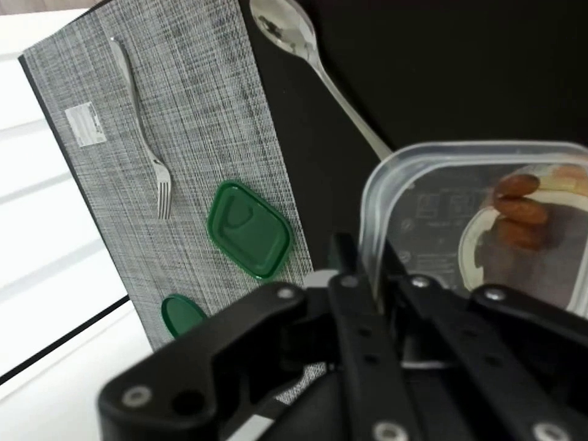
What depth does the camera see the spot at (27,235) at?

about 992 mm

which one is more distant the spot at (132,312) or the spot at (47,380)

the spot at (132,312)

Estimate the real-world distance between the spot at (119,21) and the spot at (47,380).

about 749 mm

